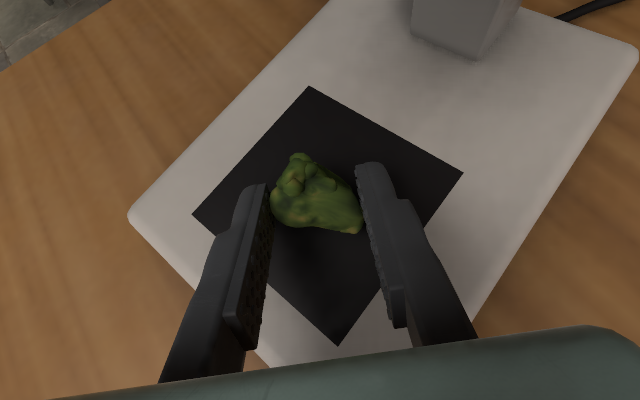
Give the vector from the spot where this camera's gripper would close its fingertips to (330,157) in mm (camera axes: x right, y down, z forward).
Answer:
(8, -9, 11)

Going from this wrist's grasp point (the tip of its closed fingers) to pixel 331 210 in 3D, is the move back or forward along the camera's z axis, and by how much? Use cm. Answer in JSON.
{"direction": "back", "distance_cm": 2.3}

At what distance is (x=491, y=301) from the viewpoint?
0.145 m

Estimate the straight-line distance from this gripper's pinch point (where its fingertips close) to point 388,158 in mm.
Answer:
36

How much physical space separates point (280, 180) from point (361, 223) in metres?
0.036

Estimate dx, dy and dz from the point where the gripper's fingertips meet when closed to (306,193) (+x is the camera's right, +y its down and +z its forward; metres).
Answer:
(-0.002, 0.010, -0.024)

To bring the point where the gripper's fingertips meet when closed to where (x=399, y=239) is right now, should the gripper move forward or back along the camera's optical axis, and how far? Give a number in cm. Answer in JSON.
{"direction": "back", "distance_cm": 5.7}

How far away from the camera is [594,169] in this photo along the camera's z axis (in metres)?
0.159

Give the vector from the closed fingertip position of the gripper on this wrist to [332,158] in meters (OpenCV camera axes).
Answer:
(0.009, -0.008, 0.011)

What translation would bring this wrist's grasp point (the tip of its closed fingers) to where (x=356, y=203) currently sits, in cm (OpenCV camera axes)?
(1.6, 1.3, -2.2)

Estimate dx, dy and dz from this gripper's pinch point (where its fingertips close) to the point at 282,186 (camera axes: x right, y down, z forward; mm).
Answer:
(-10, 7, -29)

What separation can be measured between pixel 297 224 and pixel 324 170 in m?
0.023

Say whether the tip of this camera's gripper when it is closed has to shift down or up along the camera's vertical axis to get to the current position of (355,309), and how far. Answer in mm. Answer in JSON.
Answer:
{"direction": "down", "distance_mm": 55}

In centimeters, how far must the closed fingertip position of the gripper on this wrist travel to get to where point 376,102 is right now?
5.2

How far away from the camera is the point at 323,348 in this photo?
0.117m

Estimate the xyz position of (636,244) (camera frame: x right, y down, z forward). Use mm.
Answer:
(150, 21, 144)

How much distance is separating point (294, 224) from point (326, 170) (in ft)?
0.081

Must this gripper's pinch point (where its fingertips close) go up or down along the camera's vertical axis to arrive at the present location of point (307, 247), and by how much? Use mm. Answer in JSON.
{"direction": "down", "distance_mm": 33}

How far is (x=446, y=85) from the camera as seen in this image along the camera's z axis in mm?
150

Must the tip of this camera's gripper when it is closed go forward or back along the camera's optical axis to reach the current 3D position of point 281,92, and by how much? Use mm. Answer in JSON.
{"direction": "forward", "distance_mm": 30}
